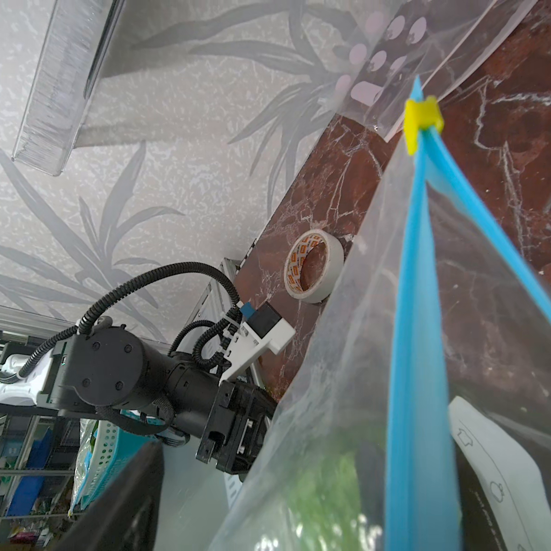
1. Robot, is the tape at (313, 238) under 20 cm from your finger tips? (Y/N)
N.
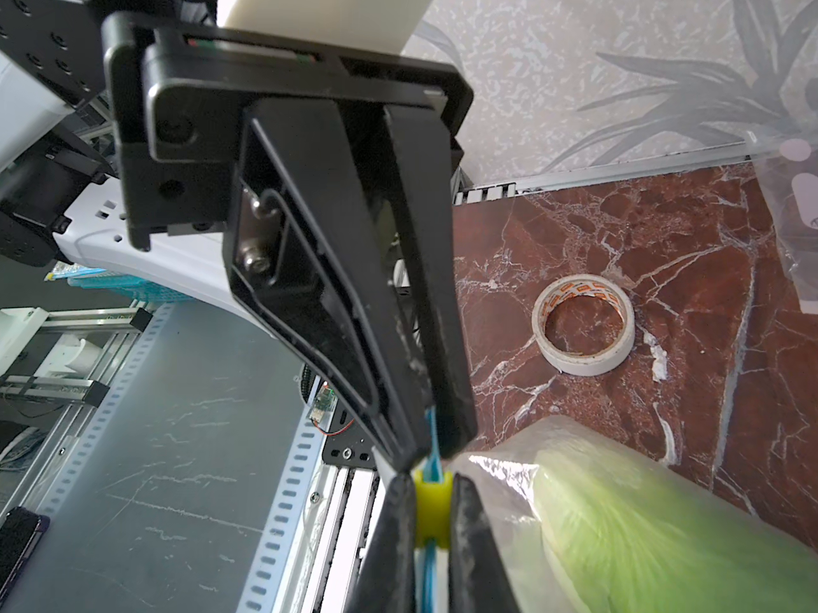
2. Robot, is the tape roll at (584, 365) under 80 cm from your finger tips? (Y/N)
Y.
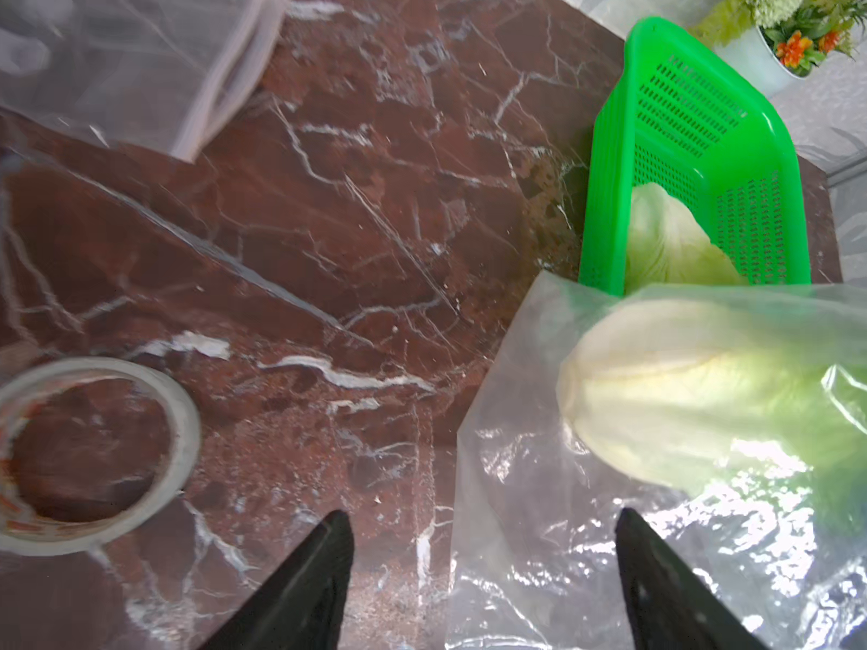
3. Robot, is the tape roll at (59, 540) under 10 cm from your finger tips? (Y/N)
N.
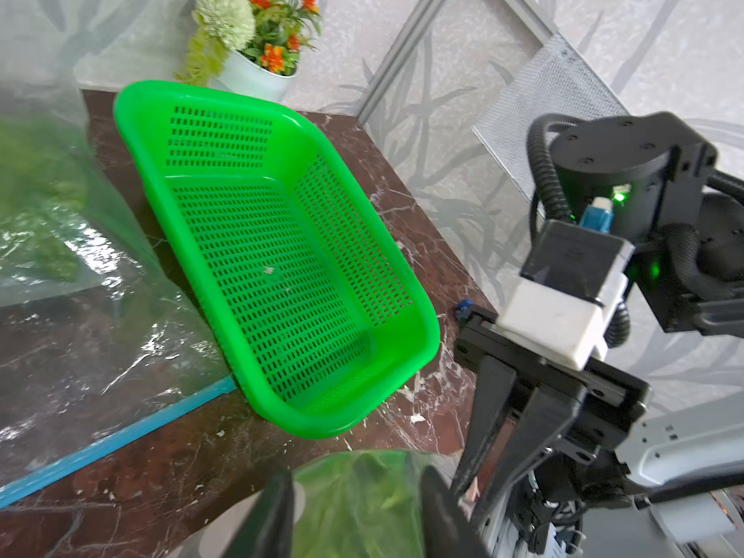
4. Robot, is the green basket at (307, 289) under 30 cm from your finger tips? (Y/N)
N.
